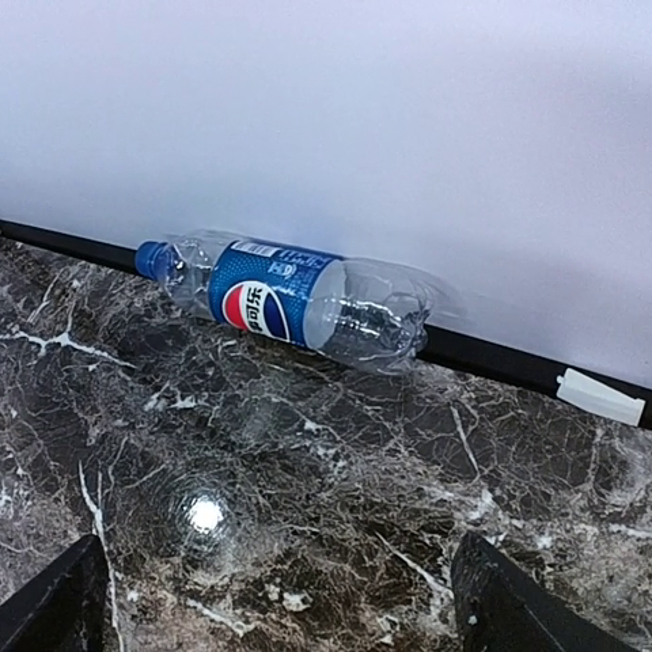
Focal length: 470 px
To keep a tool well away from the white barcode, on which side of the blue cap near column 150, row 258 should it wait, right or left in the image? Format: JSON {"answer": "left"}
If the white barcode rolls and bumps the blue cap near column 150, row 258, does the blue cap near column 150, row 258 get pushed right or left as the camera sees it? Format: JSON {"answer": "left"}
